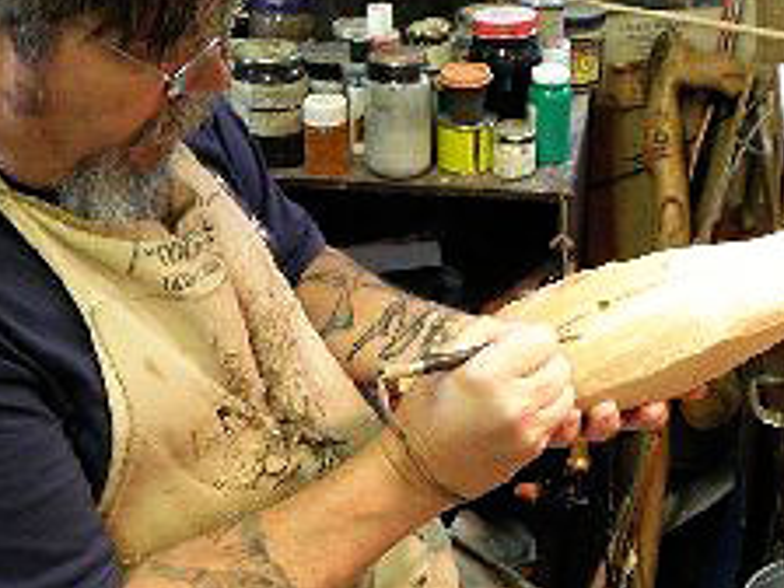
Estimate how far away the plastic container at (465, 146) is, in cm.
196.2
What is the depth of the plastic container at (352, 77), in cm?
207.2
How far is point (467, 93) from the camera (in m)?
1.94
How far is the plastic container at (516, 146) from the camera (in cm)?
194.0
